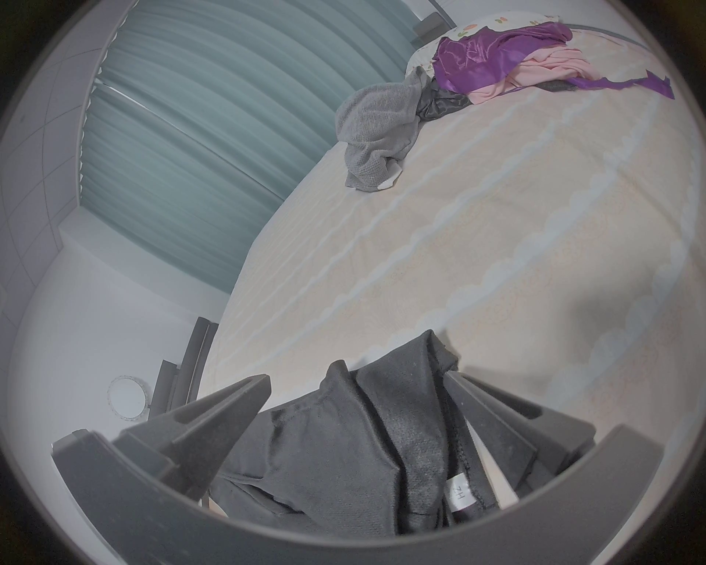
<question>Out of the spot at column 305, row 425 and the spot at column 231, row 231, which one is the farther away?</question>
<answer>the spot at column 231, row 231</answer>
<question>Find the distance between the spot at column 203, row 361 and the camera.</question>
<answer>about 163.8 cm</answer>
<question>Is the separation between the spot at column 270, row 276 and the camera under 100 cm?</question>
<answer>yes</answer>
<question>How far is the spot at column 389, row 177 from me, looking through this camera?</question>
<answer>about 25.1 cm</answer>
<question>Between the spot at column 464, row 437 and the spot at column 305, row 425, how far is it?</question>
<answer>about 13.0 cm</answer>
